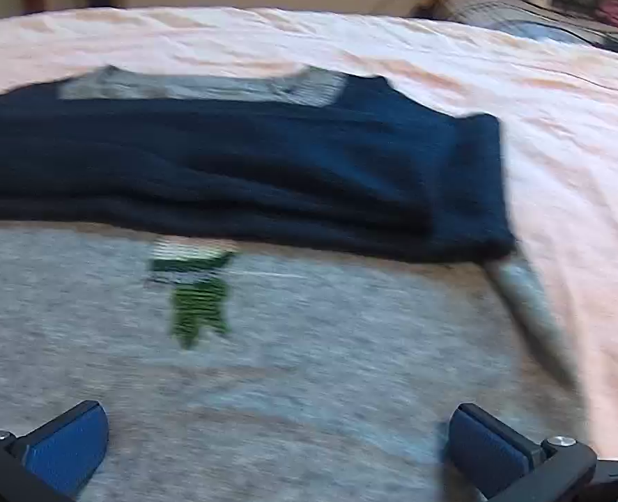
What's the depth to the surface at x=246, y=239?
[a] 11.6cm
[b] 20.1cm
[b]
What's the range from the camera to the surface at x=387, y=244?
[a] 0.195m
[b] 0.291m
[a]
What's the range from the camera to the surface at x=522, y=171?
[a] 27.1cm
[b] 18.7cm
[a]
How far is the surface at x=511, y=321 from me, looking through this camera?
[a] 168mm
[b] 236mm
[a]
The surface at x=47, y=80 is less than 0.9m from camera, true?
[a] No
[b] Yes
[b]
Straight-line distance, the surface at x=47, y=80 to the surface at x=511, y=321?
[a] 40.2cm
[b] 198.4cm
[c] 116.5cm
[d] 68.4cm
[a]
